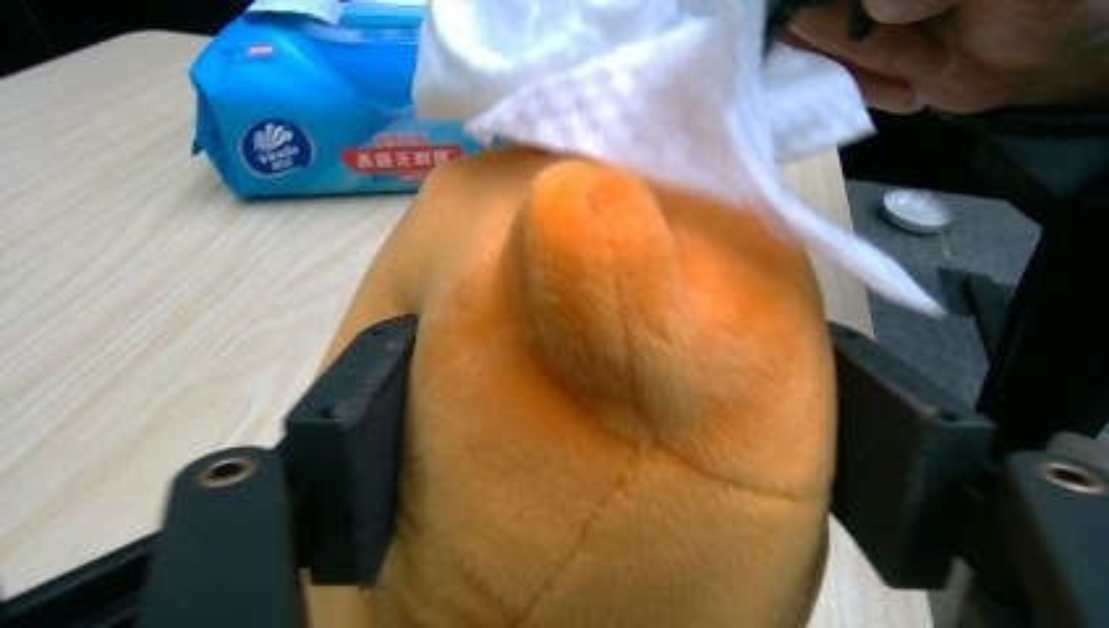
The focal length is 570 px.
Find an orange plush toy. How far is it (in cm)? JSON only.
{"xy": [621, 417], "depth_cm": 6.9}
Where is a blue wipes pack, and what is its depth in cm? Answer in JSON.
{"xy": [309, 126], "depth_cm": 28.0}
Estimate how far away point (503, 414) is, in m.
0.072
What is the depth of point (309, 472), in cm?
6.5
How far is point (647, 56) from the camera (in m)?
0.092
